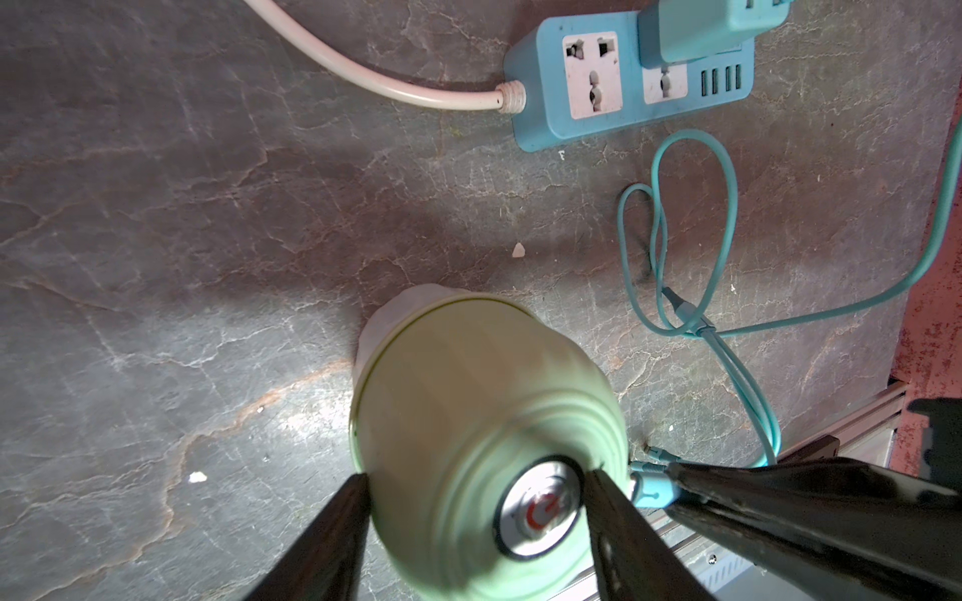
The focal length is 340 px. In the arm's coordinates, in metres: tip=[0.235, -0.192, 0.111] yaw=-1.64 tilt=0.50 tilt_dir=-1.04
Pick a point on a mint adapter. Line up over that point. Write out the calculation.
Mint adapter: at (713, 26)
Where the gripper would land: (477, 489)
Gap right in the image ≈ 0.121 m
Gap up in the image ≈ 0.145 m
Image right, in the arm's axes = (cos(yaw), sin(yaw)) = (cos(-1.64), sin(-1.64)) = (-0.069, -0.998)
Image up, in the arm's axes = (-sin(yaw), cos(yaw)) = (0.998, -0.069)
Move = gap right × image right + gap up × image up = 0.121 × (-0.069, -0.998) + 0.145 × (0.998, -0.069) = (0.136, -0.131) m
Goal = tip + move = (0.235, -0.192) + (0.136, -0.131) = (0.371, -0.323) m
Distance to move = √(0.136² + (-0.131)²) = 0.189 m
Already lined up (within 0.02 m)? 0.189 ≥ 0.02, so no
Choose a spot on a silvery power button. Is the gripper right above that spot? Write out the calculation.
Silvery power button: at (538, 512)
Where the gripper would land: (477, 489)
Gap right in the image ≈ 0.011 m
Gap up in the image ≈ -0.001 m
Image right, in the arm's axes = (cos(yaw), sin(yaw)) = (cos(-1.64), sin(-1.64)) = (-0.069, -0.998)
Image up, in the arm's axes = (-sin(yaw), cos(yaw)) = (0.998, -0.069)
Move = gap right × image right + gap up × image up = 0.011 × (-0.069, -0.998) + (-0.001) × (0.998, -0.069) = (-0.002, -0.011) m
Goal = tip + move = (0.235, -0.192) + (-0.002, -0.011) = (0.233, -0.203) m
Distance to move = √((-0.002)² + (-0.011)²) = 0.011 m
Lined up (within 0.02 m)? 0.011 < 0.02, so yes
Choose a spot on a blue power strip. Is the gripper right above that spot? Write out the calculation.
Blue power strip: at (541, 135)
Where the gripper would land: (477, 489)
Gap right in the image ≈ 0.071 m
Gap up in the image ≈ 0.110 m
Image right, in the arm's axes = (cos(yaw), sin(yaw)) = (cos(-1.64), sin(-1.64)) = (-0.069, -0.998)
Image up, in the arm's axes = (-sin(yaw), cos(yaw)) = (0.998, -0.069)
Move = gap right × image right + gap up × image up = 0.071 × (-0.069, -0.998) + 0.110 × (0.998, -0.069) = (0.105, -0.078) m
Goal = tip + move = (0.235, -0.192) + (0.105, -0.078) = (0.340, -0.270) m
Distance to move = √(0.105² + (-0.078)²) = 0.131 m
Lined up (within 0.02 m)? 0.131 ≥ 0.02, so no
